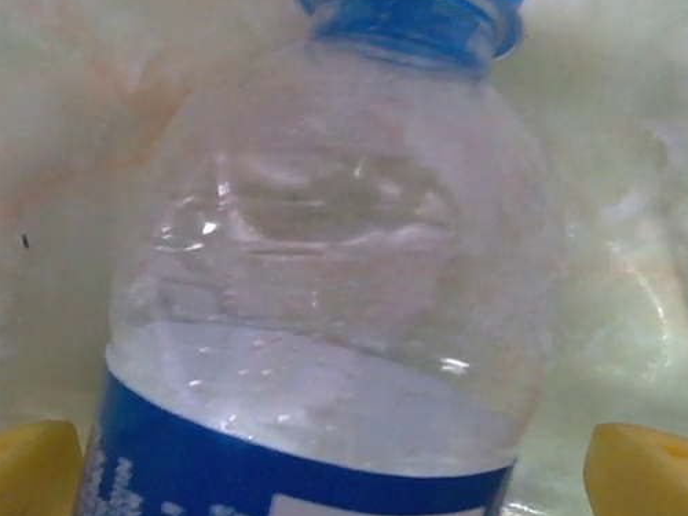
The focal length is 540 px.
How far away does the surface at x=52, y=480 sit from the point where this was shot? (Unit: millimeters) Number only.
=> 86
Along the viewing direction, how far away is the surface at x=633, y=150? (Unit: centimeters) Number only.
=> 11.4
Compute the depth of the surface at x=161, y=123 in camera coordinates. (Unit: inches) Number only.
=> 3.9
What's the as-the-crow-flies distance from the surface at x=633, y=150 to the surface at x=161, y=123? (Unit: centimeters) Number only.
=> 9.6
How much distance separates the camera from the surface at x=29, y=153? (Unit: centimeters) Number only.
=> 9.5
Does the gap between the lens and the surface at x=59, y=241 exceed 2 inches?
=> yes
